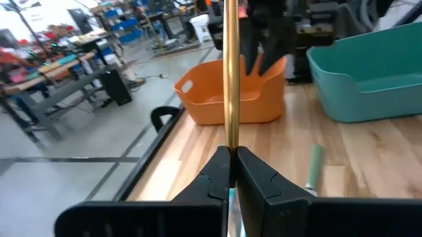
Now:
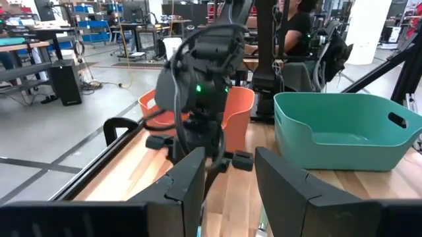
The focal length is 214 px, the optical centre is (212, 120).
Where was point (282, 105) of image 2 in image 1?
[318, 60]
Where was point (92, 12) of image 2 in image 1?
[121, 13]
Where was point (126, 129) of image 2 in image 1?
[170, 115]
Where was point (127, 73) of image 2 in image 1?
[165, 63]
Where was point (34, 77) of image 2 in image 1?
[90, 86]
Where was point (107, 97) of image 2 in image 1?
[152, 90]
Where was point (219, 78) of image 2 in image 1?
moved
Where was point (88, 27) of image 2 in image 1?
[121, 28]
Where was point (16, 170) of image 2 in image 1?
[97, 166]
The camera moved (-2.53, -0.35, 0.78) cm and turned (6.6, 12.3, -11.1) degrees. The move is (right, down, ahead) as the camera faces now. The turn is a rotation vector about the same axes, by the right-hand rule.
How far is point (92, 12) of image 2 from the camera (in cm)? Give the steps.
Match in image 1: (121, 13)
Lens distortion: small
With the camera's turn undone = (121, 13) rotated by (-6.6, -12.3, 11.1) degrees = (91, 12)
Shift in x = 91 - 92 = -1 px, too small to triangulate
Depth by eye ≈ 520.1 cm
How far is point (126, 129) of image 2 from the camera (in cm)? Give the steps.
Match in image 1: (170, 115)
Lens distortion: small
With the camera's turn undone = (170, 115) rotated by (-6.6, -12.3, 11.1) degrees = (119, 127)
Shift in x = 119 - 126 = -7 px, too small to triangulate
Depth by eye ≈ 62.0 cm
